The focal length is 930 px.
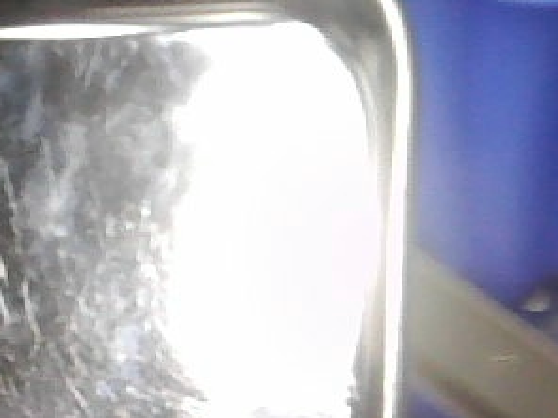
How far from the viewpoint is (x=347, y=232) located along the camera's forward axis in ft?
0.517

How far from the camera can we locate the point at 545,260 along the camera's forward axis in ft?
1.090

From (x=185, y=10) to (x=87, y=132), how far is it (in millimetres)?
31

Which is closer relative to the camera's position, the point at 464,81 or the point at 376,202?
the point at 376,202

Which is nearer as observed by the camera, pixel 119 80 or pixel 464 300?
pixel 119 80

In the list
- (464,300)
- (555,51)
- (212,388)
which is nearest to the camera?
(212,388)

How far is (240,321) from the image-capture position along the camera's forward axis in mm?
152

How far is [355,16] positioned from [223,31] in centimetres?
2.9

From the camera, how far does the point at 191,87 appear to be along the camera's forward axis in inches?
6.48

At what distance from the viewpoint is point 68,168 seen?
16.6cm

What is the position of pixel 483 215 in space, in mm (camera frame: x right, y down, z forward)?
(71, 2, 318)

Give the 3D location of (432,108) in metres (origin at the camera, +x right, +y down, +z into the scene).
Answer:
(0.049, -0.032, 0.296)

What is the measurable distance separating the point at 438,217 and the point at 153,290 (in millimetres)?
197

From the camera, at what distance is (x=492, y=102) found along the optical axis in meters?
0.273

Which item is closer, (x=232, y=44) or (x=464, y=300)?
(x=232, y=44)

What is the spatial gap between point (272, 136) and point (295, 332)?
3.3 centimetres

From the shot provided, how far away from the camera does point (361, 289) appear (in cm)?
15.6

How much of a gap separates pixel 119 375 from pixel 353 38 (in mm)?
70

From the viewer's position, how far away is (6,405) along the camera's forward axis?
16.4cm

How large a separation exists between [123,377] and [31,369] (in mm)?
17

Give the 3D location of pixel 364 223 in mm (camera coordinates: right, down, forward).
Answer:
(15, 2, 160)

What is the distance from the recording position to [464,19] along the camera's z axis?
252 millimetres

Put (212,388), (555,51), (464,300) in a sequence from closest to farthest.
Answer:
1. (212,388)
2. (555,51)
3. (464,300)
